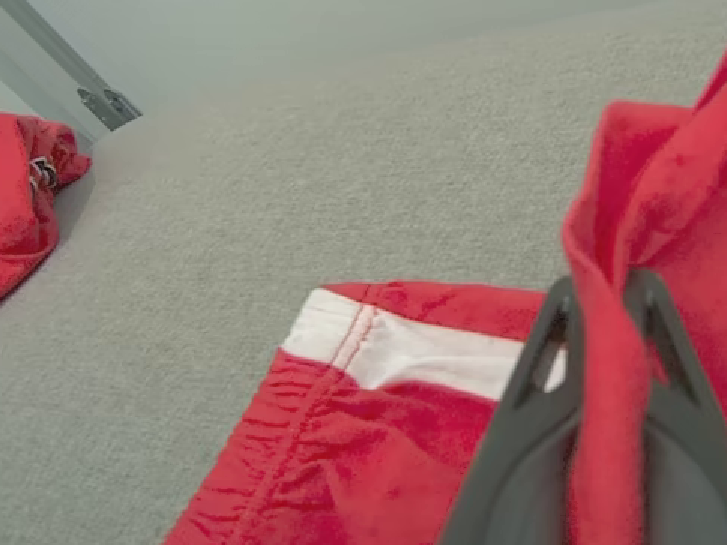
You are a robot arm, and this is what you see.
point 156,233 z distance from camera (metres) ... 0.436
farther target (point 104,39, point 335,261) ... point 104,39
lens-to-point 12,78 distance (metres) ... 1.104
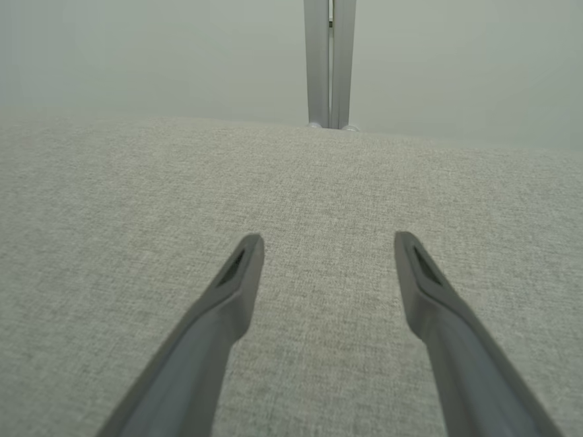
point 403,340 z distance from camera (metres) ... 0.123
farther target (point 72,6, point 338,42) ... point 72,6
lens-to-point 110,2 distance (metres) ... 0.564
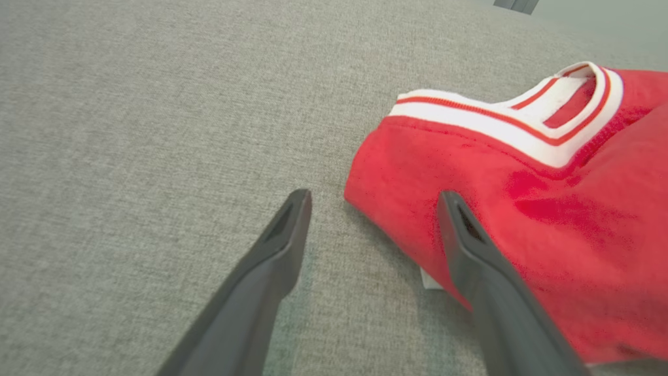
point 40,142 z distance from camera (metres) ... 0.149
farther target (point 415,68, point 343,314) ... point 415,68
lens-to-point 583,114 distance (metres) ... 0.150
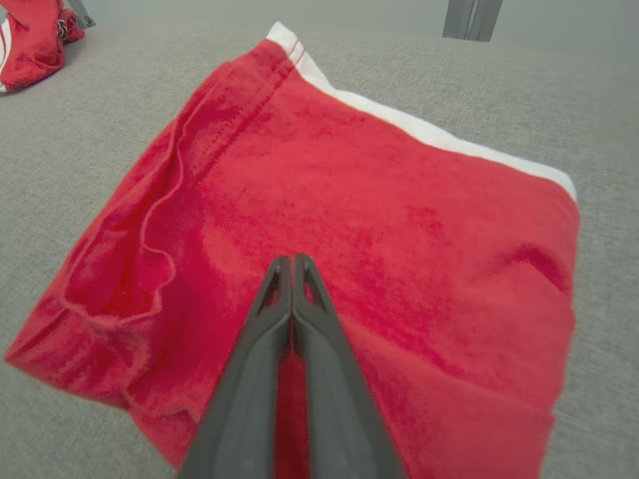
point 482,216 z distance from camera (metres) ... 0.124
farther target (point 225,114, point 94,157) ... point 94,157
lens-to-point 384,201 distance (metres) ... 0.130
